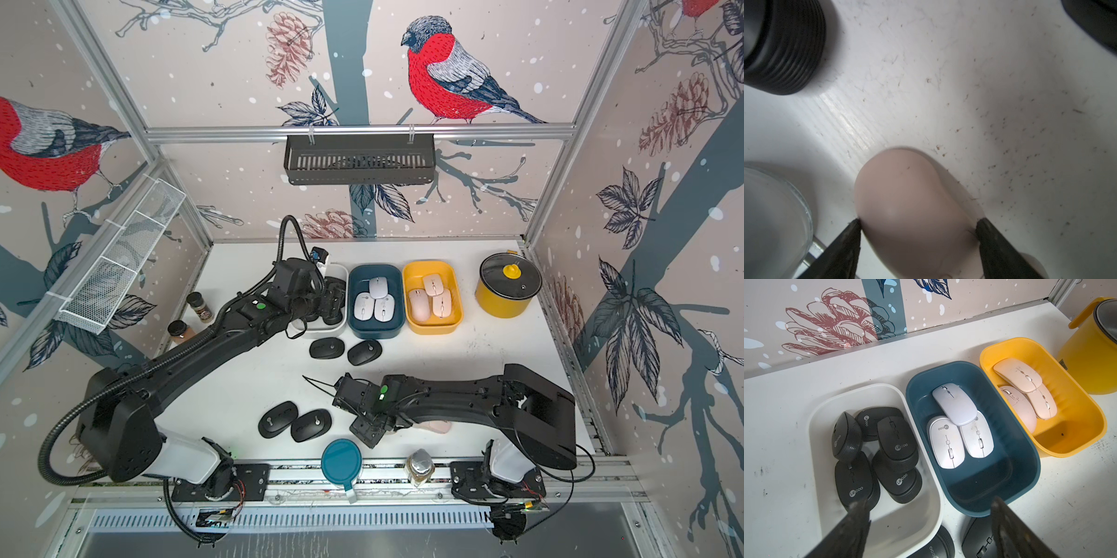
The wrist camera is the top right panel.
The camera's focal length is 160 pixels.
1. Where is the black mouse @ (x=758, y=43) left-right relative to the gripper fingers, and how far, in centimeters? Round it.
left by 7
